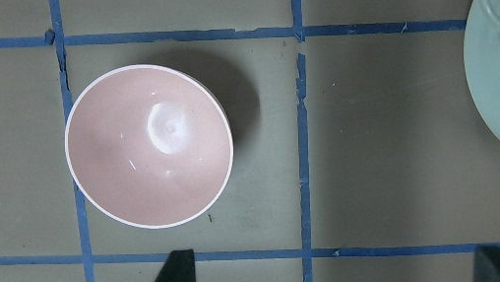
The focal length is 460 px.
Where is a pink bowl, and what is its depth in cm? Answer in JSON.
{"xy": [148, 146], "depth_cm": 46.0}
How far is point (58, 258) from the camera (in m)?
0.50
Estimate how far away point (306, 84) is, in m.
0.46
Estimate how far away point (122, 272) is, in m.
0.50
